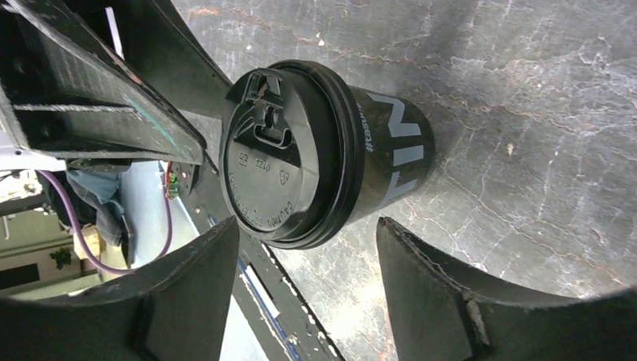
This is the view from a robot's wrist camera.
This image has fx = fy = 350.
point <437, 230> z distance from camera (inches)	9
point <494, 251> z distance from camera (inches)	8
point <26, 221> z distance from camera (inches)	164
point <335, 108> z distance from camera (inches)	6
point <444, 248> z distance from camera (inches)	9
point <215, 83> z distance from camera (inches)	8
